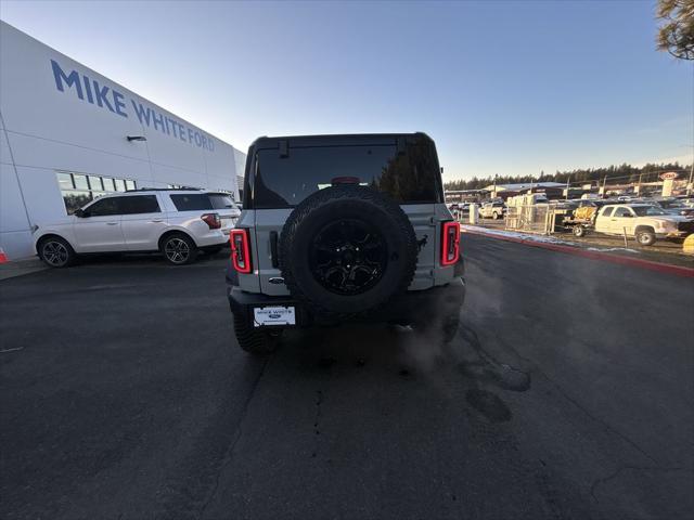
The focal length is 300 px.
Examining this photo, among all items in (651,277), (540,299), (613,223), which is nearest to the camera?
(540,299)

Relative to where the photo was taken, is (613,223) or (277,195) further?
(613,223)

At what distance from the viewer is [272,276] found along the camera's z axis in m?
2.77

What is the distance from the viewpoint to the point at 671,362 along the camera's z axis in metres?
3.17

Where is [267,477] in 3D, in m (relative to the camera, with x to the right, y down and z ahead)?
(-0.49, 1.35, 1.88)

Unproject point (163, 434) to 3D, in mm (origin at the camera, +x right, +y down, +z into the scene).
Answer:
(-1378, 1313, 2270)

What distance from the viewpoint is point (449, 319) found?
3.02m

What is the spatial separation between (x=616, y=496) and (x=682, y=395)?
1.66 metres

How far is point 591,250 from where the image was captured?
31.3ft

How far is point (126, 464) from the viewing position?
2.01 metres

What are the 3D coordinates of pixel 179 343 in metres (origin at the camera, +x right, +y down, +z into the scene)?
(-2.09, 1.05, 3.78)

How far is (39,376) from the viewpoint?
3.12 m

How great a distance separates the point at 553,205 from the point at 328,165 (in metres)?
18.0

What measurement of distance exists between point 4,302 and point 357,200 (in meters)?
7.19

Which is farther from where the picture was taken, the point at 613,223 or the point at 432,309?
the point at 613,223

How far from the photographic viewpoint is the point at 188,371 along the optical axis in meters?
3.15

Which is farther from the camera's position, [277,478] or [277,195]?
[277,195]

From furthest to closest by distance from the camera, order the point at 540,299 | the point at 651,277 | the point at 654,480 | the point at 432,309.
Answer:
the point at 651,277 > the point at 540,299 > the point at 432,309 > the point at 654,480

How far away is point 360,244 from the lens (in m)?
2.47

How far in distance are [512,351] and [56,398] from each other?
4.55m

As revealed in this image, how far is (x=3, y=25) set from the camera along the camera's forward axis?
9.02 m

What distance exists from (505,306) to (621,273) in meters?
4.41

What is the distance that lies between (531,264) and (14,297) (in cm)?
1173
